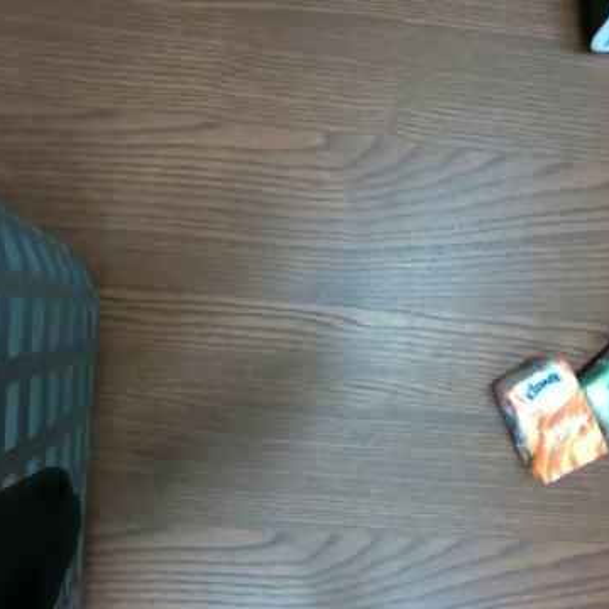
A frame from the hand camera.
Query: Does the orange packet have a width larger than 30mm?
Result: yes
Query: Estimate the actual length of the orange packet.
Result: 79mm
